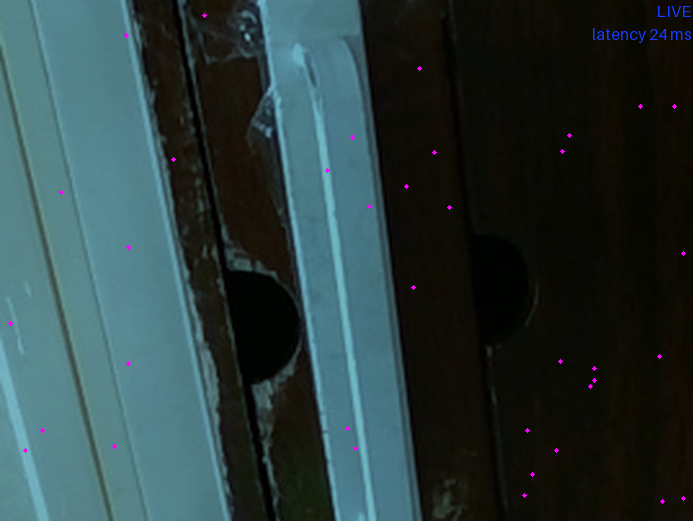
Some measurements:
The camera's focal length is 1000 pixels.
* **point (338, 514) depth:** 34 cm
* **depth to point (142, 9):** 30 cm
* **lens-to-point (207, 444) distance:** 34 cm
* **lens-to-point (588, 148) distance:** 33 cm
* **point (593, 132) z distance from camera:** 33 cm
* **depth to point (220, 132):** 31 cm
